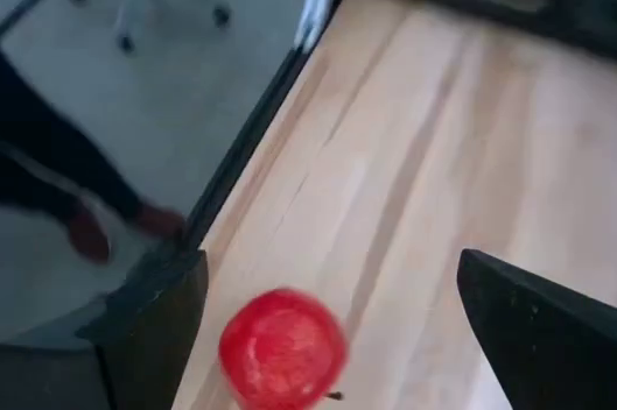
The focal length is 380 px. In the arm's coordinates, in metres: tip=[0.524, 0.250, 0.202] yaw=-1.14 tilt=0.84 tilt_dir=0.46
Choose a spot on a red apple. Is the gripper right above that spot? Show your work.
Red apple: at (284, 345)
Going straight down, the gripper lands at: (320, 333)
Error right in the picture: about -0.021 m
Error up in the picture: about -0.007 m
Picture right, in the arm's axes = (cos(yaw), sin(yaw)) = (cos(-1.14), sin(-1.14)) = (0.418, -0.909)
Picture up, in the arm's axes = (-sin(yaw), cos(yaw)) = (0.909, 0.418)
Move = error right * picture right + error up * picture up = -0.021 * (0.418, -0.909) + (-0.007) * (0.909, 0.418) = (-0.015, 0.016) m
Goal = tip + move = (0.524, 0.250) + (-0.015, 0.016) = (0.509, 0.266) m
Distance to move = sqrt((-0.015)^2 + 0.016^2) = 0.022 m
Lined up (within 0.02 m)? 0.022 >= 0.02, so no
